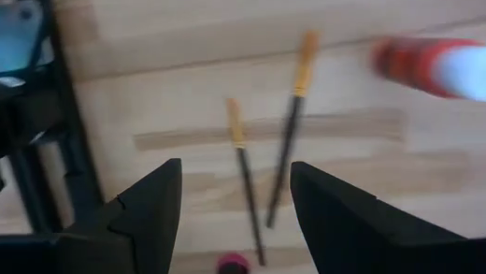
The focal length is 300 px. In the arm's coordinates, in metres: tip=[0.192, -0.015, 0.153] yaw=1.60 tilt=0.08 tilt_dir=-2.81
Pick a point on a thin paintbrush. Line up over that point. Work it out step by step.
Thin paintbrush: pixel (311, 38)
Where the gripper would land: (226, 93)
Gap right in the image ≈ 0.067 m
Gap up in the image ≈ 0.045 m
Image right, in the arm's axes = (cos(yaw), sin(yaw)) = (cos(1.60), sin(1.60)) = (-0.029, 1.000)
Image up, in the arm's axes = (-sin(yaw), cos(yaw)) = (-1.000, -0.029)
Move = gap right * image right + gap up * image up = 0.067 * (-0.029, 1.000) + 0.045 * (-1.000, -0.029) = (-0.047, 0.066) m
Goal = tip + move = (0.192, -0.015) + (-0.047, 0.066) = (0.145, 0.051) m
Length of the move = sqrt((-0.047)^2 + 0.066^2) = 0.081 m
Lined up already (within 0.02 m)? 0.081 >= 0.02, so no
